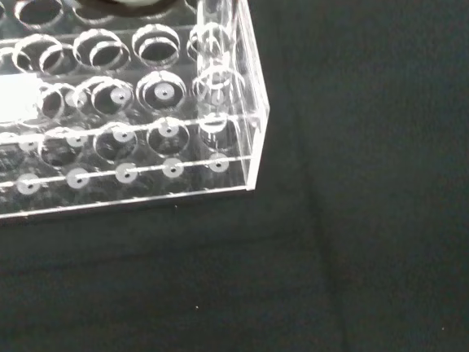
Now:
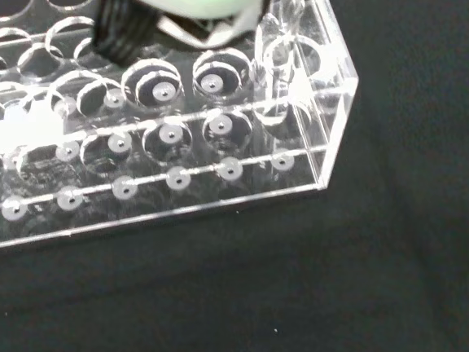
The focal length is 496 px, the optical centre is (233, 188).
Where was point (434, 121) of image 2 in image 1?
[352, 139]
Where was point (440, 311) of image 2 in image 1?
[334, 299]
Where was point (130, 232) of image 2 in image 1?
[80, 217]
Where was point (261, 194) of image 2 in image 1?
[199, 191]
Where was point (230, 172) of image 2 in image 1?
[173, 170]
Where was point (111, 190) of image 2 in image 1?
[64, 180]
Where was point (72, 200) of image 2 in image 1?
[30, 186]
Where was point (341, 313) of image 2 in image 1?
[253, 295]
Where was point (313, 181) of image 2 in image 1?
[243, 183]
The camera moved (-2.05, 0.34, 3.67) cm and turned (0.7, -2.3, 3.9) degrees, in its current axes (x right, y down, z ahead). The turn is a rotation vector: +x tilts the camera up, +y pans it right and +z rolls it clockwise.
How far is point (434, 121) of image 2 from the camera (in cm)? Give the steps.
Same point in image 1: (352, 139)
Lens distortion: small
With the camera's turn undone = (352, 139) rotated by (-0.7, 2.3, -3.9) degrees = (370, 136)
Parallax in x = 370 - 434 = -64 px
Pixels from centre = 370 - 233 = 137 px
Depth = (focal length * move right - pixels from centre * move ahead) / parallax = (496 * (-2.05) - 137 * 3.67) / (-64) = (-1016.8 - 502.79) / (-64) = -1519.59 / (-64) = 23.7 cm
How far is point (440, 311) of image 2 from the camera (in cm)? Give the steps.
Same point in image 1: (334, 299)
Lens distortion: small
With the camera's turn undone = (334, 299) rotated by (-0.7, 2.3, -3.9) degrees = (363, 299)
Parallax in x = 363 - 440 = -77 px
Pixels from centre = 363 - 233 = 130 px
Depth = (focal length * move right - pixels from centre * move ahead) / parallax = (496 * (-2.05) - 130 * 3.67) / (-77) = (-1016.8 - 477.1) / (-77) = -1493.9 / (-77) = 19.4 cm
